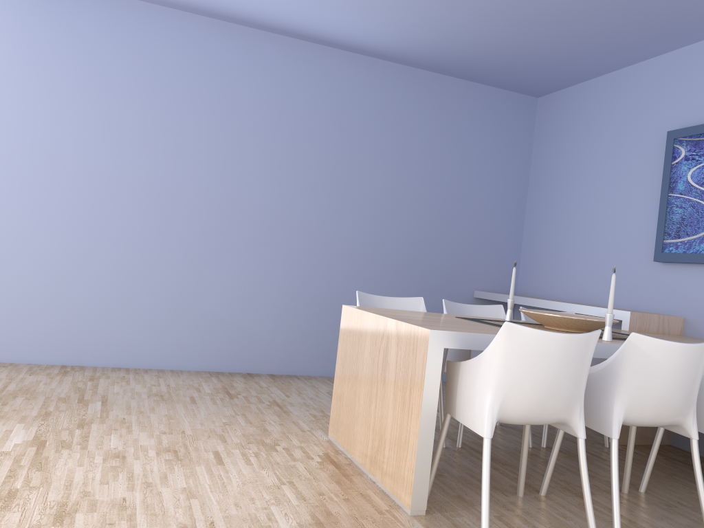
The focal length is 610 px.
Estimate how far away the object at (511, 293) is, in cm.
350.4
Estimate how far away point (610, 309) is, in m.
2.77
